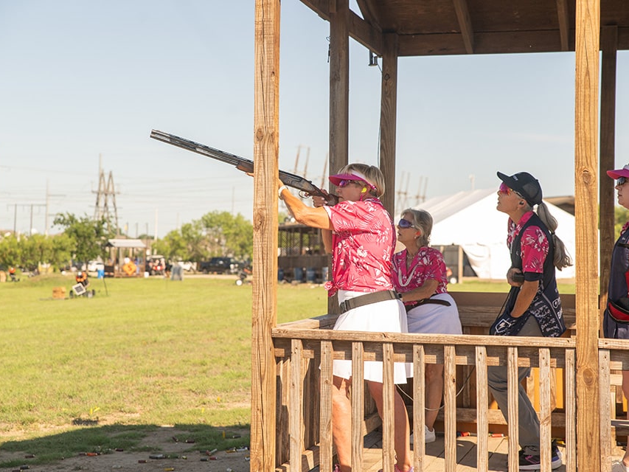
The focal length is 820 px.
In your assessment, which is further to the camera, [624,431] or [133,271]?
[133,271]

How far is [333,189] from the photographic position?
5546mm

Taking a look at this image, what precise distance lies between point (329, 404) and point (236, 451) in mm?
3260

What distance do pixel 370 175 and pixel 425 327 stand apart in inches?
62.0

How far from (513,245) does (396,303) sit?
2.87 feet

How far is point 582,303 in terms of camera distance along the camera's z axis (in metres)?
3.78

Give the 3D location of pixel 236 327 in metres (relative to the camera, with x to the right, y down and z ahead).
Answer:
(-1.82, 2.14, 19.07)

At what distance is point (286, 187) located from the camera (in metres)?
4.35

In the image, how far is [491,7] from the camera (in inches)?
258

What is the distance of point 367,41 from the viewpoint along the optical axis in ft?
21.4

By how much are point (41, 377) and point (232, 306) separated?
15.0m

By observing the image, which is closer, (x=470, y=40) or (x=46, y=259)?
(x=470, y=40)

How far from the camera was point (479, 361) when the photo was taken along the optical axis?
12.9 ft

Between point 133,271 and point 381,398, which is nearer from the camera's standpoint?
point 381,398

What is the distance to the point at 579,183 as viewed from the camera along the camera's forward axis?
3785 millimetres

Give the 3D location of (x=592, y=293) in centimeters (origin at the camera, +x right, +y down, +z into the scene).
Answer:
(129, 27, 377)

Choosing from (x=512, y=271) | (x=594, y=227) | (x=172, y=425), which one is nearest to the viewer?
(x=594, y=227)

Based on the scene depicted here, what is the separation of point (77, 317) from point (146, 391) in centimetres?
1204

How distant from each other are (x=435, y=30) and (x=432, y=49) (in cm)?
17

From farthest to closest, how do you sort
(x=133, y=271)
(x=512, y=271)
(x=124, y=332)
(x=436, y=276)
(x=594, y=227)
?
(x=133, y=271), (x=124, y=332), (x=436, y=276), (x=512, y=271), (x=594, y=227)

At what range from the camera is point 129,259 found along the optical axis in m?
70.5

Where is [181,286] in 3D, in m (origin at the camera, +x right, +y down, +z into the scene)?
(-7.11, 2.71, 43.80)

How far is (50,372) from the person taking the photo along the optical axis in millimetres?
12311
